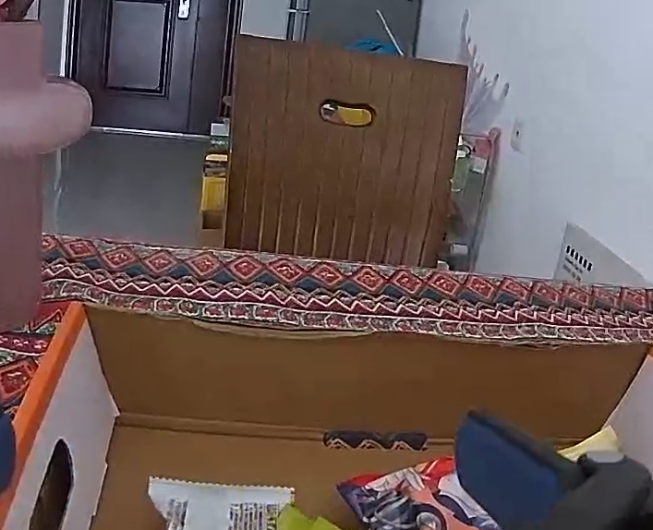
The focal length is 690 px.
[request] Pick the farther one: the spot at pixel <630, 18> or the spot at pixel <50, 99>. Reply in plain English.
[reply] The more distant is the spot at pixel <630, 18>.
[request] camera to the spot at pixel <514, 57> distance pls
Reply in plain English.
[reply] Maybe 1.94 meters.
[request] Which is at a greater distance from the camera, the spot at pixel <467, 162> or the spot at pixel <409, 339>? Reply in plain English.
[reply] Probably the spot at pixel <467, 162>.
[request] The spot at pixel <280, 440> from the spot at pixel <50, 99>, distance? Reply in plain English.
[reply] About 0.24 meters.
